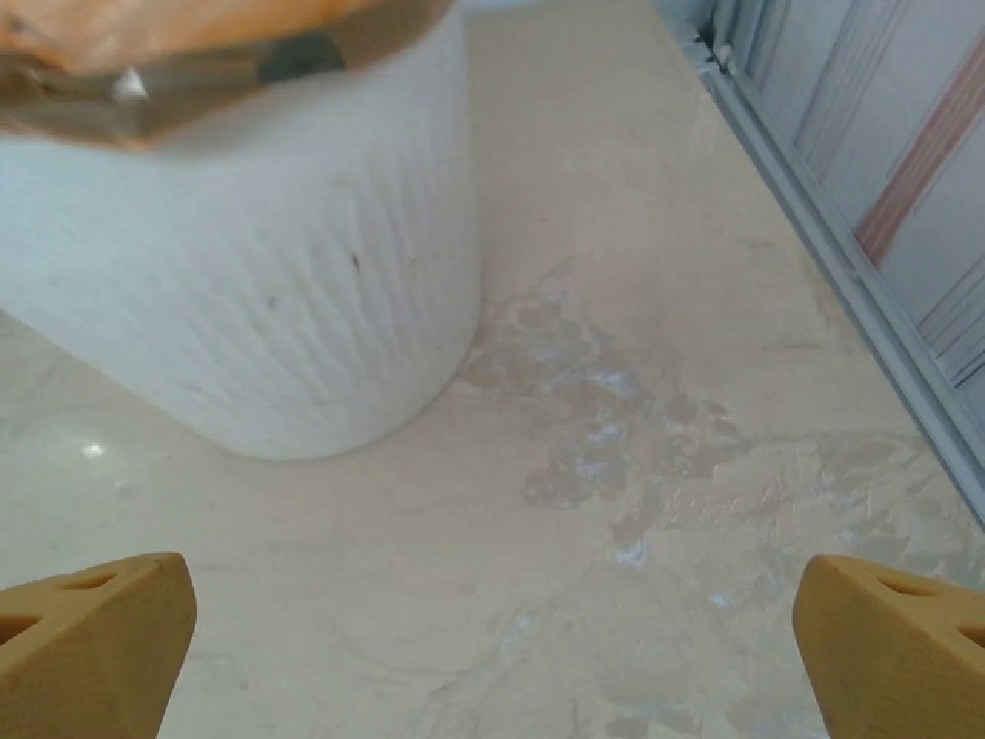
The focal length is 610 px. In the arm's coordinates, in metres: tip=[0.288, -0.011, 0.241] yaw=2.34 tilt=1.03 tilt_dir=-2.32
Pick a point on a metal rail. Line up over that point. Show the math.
Metal rail: at (831, 247)
Spot straight below the gripper: (537, 689)
Error right in the image ~ 0.217 m
Error up in the image ~ 0.277 m
Image right, in the arm's axes = (cos(yaw), sin(yaw)) = (cos(2.34), sin(2.34)) = (-0.696, 0.718)
Image up, in the arm's axes = (-sin(yaw), cos(yaw)) = (-0.718, -0.696)
Move = error right * image right + error up * image up = 0.217 * (-0.696, 0.718) + 0.277 * (-0.718, -0.696) = (-0.350, -0.037) m
Target = tip + move = (0.288, -0.011) + (-0.350, -0.037) = (-0.062, -0.048) m
Length of the move = sqrt((-0.350)**2 + (-0.037)**2) = 0.352 m
Lined up before the move (within 0.02 m)? 0.352 >= 0.02, so no
